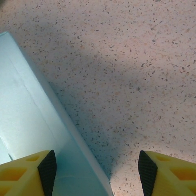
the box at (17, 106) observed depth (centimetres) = 11
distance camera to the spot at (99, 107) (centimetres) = 20
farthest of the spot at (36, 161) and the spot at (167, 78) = spot at (167, 78)
